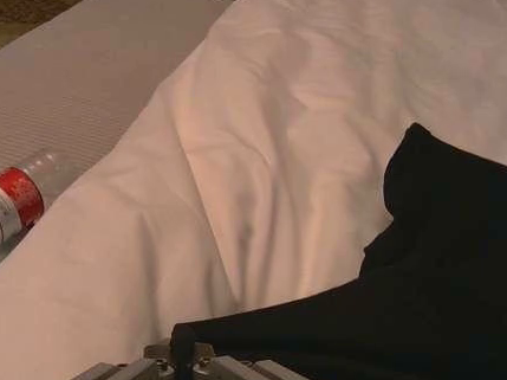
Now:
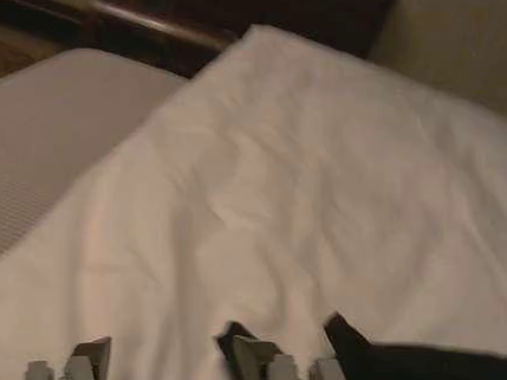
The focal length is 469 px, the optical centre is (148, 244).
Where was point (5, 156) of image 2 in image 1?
[71, 89]
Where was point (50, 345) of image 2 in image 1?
[180, 201]
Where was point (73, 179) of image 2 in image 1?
[139, 103]
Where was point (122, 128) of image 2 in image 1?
[176, 52]
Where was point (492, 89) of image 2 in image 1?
out of view
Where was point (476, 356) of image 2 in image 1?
out of view
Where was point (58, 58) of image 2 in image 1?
out of view
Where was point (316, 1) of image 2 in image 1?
out of view
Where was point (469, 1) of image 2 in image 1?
out of view
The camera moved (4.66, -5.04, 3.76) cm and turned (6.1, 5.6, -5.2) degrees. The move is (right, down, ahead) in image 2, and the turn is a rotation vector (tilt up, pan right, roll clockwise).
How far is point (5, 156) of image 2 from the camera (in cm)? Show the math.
Match in image 1: (71, 89)
Lens distortion: small
With the camera's turn undone = (71, 89) rotated by (-6.1, -5.6, 5.2) degrees = (38, 132)
Shift in x = 38 − 5 = 33 px
Pixels from centre = 38 − 148 = -110 px
Depth = (focal length × move right − pixels from centre × move ahead) / shift = (469 × 4.66 − (-110) × 3.76) / 33 = (2185.54 − (-413.6)) / 33 = 2599.14 / 33 = 78.8 cm
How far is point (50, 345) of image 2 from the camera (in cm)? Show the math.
Match in image 1: (180, 201)
Lens distortion: small
With the camera's turn undone = (180, 201) rotated by (-6.1, -5.6, 5.2) degrees = (136, 252)
Shift in y = 252 − 345 = -93 px
Pixels from centre = 252 − 244 = 8 px
Depth = (focal length × move down − pixels from centre × move ahead) / shift = (469 × (-5.04) − 8 × 3.76) / (-93) = (-2363.76 − 30.08) / (-93) = -2393.84 / (-93) = 25.7 cm
